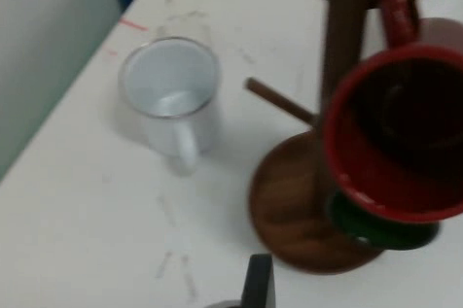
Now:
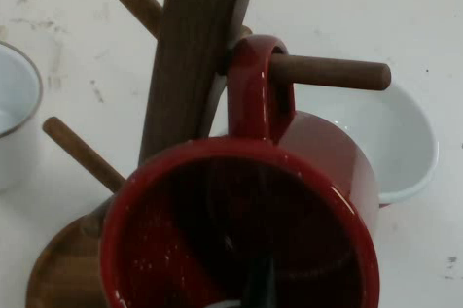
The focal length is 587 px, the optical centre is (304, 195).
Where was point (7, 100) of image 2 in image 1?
[189, 81]
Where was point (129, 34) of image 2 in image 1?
[254, 1]
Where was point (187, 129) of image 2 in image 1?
[353, 54]
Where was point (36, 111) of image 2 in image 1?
[219, 81]
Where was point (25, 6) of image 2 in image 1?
[172, 4]
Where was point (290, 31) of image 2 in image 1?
out of view
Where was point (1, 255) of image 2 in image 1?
[222, 194]
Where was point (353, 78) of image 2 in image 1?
out of view
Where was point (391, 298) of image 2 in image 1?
out of view
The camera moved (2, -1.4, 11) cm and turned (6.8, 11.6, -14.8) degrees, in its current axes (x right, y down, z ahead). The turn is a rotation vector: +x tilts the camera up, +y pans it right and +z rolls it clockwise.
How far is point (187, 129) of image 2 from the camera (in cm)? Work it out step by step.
In image 1: (353, 54)
Lens distortion: small
With the camera's turn undone = (353, 54) rotated by (-6.8, -11.6, 14.8) degrees = (260, 127)
Shift in x = 260 - 187 = 73 px
Pixels from centre = 260 - 304 = -44 px
Depth = (focal length · move right - pixels from centre · move ahead) / shift = (587 · 2 - (-44) · 11) / 73 = (1174 - (-484)) / 73 = 1658 / 73 = 22.7 cm
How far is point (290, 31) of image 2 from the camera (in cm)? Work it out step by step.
In image 1: out of view, so can't triangulate
Depth by eye ≈ 61.7 cm
